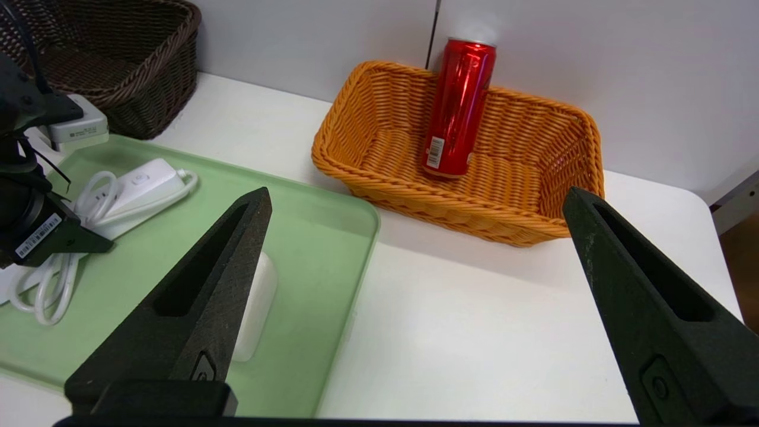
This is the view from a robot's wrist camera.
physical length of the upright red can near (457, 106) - 14.8 cm
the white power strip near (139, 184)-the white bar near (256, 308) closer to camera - The white bar
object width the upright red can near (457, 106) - 5.6 cm
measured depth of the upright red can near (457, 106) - 42.0 cm
